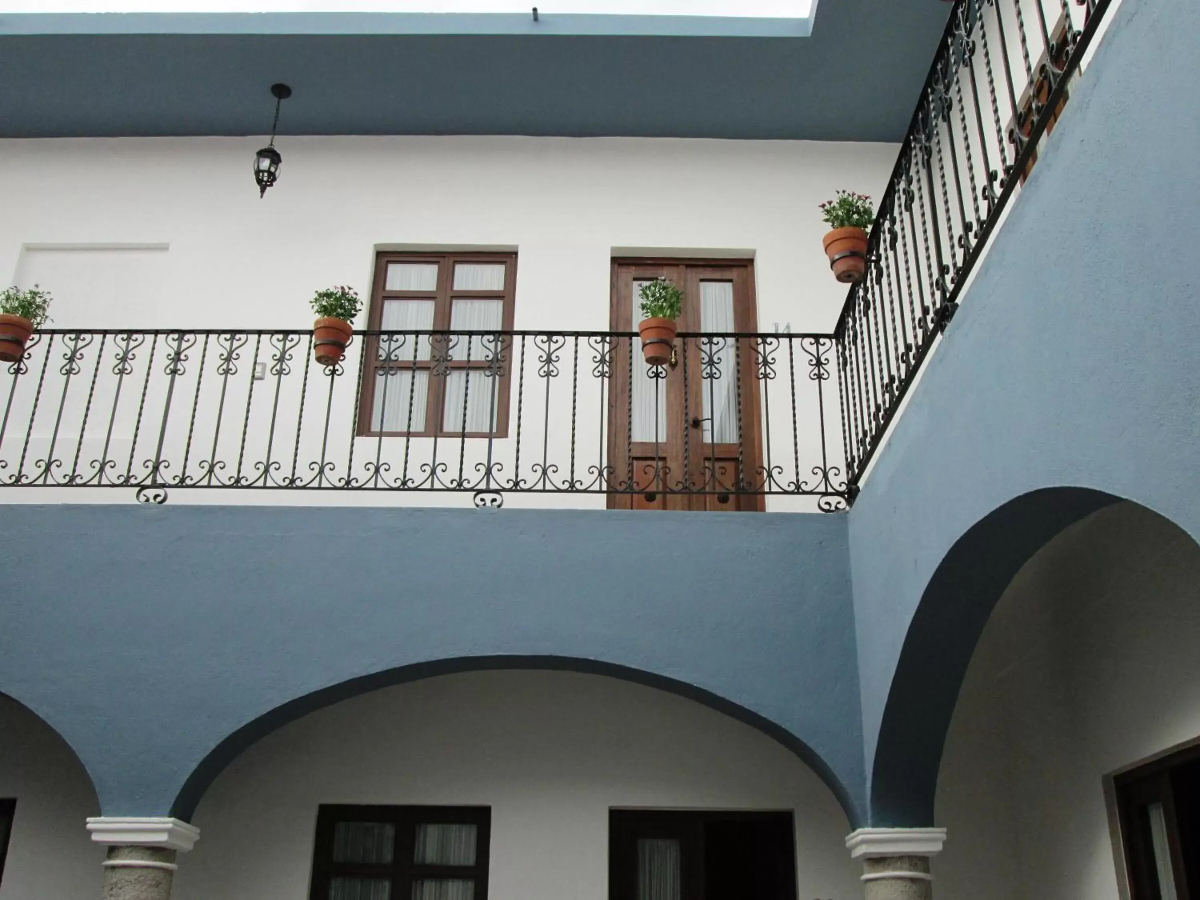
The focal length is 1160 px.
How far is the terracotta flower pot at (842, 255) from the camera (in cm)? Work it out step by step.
Edge pixels: (846, 226), (846, 283)
Physical span ≈ 29.2 cm
Apparent span = 283 − 226 = 57 px
Depth = focal length × physical span ÷ apparent span = 1160 × 29.2 ÷ 57 = 594.2 cm
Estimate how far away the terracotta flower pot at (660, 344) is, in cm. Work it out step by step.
Edge pixels: (657, 317), (657, 365)
Physical span ≈ 25.3 cm
Apparent span = 365 − 317 = 48 px
Depth = focal length × physical span ÷ apparent span = 1160 × 25.3 ÷ 48 = 611.4 cm
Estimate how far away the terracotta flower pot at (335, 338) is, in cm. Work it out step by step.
Edge pixels: (332, 317), (332, 366)
Physical span ≈ 27.1 cm
Apparent span = 366 − 317 = 49 px
Depth = focal length × physical span ÷ apparent span = 1160 × 27.1 ÷ 49 = 641.6 cm
